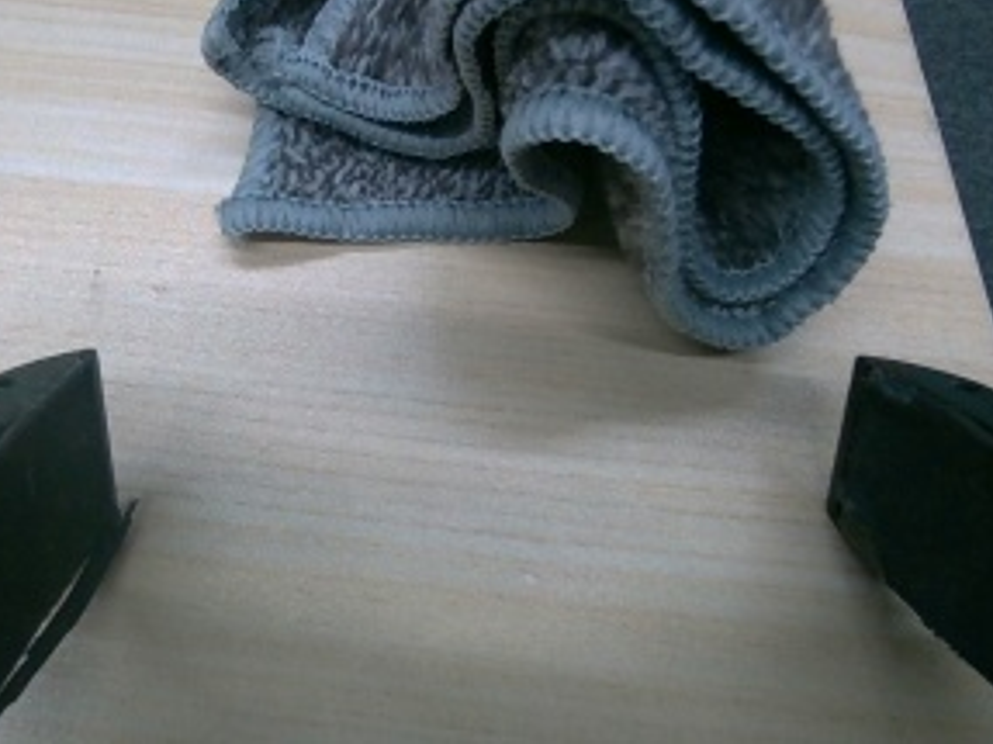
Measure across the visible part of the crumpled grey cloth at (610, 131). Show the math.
Actual size ≈ 8.5 cm
Endpoints: (254, 131), (870, 131)
Size in the image = 870 − 254 = 616 px
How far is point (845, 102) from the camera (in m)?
0.08
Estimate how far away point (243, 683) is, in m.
0.09
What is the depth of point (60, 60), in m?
0.14
